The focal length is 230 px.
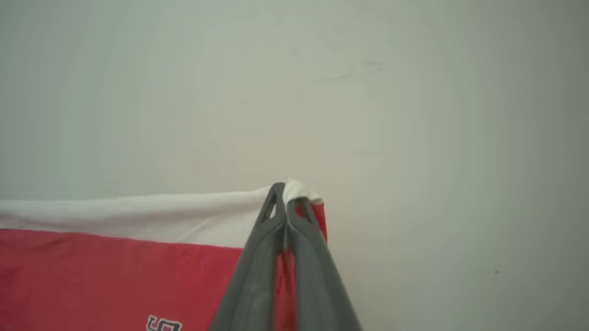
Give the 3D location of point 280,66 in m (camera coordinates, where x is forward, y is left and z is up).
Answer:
(0.316, 0.019, 0.138)

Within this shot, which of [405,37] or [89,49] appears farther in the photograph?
[89,49]

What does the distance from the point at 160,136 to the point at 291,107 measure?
0.215 m

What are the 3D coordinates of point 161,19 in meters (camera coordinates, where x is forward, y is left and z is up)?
(0.338, 0.202, 0.223)

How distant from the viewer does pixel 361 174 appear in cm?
31.3

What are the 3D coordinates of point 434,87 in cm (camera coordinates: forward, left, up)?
(28.6, -18.1, 10.0)

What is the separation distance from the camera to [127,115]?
365mm

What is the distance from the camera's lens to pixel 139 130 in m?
0.364

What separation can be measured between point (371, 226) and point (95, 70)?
510 millimetres

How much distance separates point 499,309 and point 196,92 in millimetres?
550

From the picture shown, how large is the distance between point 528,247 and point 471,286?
0.092 m

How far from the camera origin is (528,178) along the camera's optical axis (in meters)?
0.276

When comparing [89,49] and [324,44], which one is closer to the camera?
[324,44]

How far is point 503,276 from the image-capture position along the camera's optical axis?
0.984 feet

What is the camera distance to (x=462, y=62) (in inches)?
10.89

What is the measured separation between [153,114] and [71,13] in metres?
0.233

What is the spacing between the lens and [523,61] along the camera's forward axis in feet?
0.859

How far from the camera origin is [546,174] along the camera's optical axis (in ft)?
0.889

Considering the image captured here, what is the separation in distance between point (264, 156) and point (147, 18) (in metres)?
0.285

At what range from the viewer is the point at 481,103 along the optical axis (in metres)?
0.277
